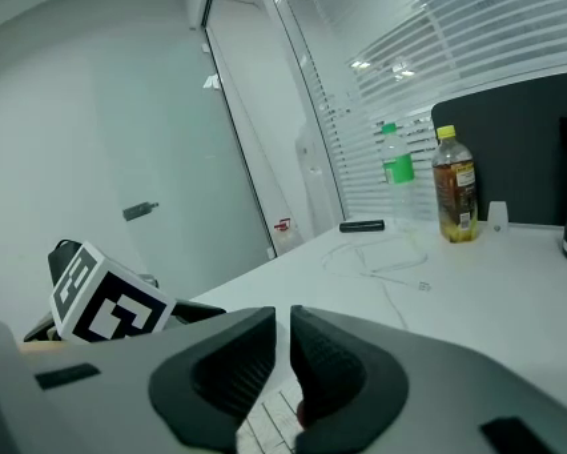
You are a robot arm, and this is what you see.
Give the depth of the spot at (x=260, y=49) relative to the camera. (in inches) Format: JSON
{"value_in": 63.2}

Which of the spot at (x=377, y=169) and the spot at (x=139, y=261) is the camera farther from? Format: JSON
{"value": "spot at (x=139, y=261)"}

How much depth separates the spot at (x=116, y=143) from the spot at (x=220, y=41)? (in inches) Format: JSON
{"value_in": 16.7}

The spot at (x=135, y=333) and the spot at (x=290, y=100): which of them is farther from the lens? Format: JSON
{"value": "spot at (x=290, y=100)"}

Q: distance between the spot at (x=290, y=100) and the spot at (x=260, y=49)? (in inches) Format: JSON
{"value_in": 24.8}

